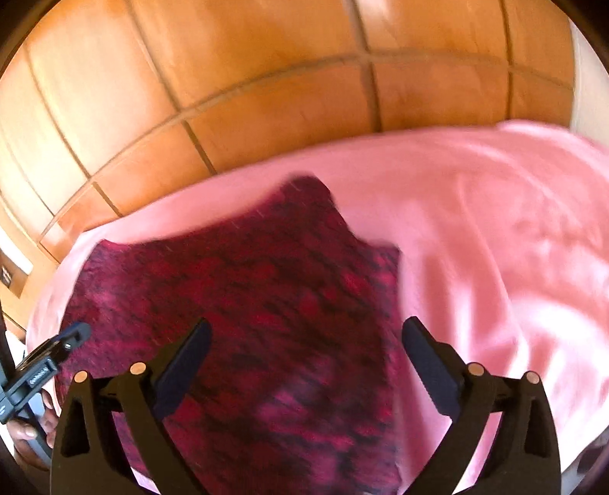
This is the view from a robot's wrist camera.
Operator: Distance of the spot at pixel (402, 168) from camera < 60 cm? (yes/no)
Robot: yes
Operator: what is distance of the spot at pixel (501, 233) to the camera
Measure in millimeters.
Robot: 188 mm
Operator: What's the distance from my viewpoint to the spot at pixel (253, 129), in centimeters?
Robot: 49.1 cm
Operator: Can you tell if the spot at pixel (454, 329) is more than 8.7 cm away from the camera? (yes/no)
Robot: yes
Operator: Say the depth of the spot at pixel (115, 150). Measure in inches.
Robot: 18.4 in
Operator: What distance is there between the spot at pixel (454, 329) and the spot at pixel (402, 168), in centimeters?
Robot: 22.1 cm
